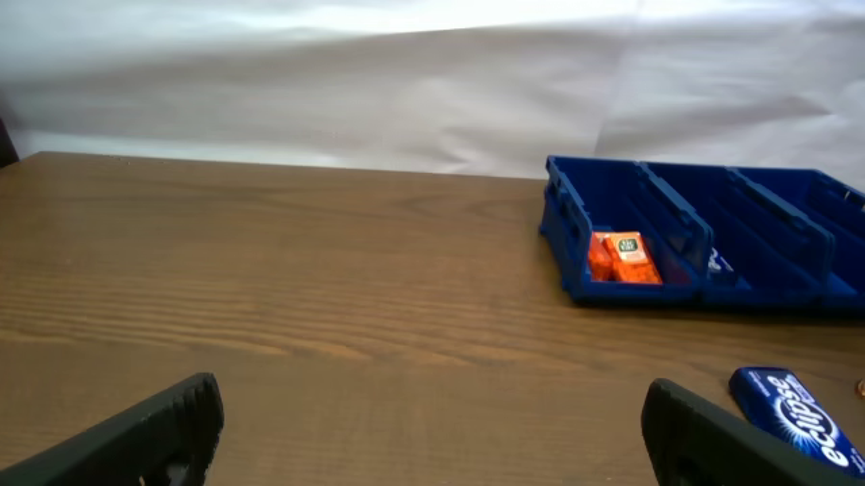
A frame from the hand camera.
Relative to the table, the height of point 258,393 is 0.000 m.
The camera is 0.247 m above the table.
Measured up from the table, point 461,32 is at 0.183 m.
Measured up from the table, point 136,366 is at 0.000 m.
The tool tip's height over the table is 0.165 m.
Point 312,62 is 0.140 m above the table.
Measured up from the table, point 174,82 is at 0.106 m.
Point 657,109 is 0.106 m above the table.
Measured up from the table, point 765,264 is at 0.029 m.
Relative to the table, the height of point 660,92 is 0.127 m.
